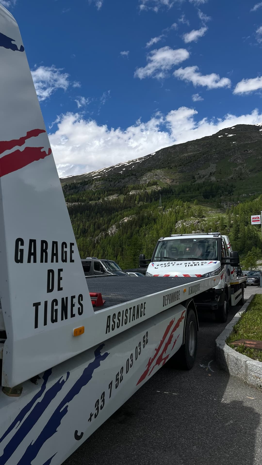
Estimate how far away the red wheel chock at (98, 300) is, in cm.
272.5
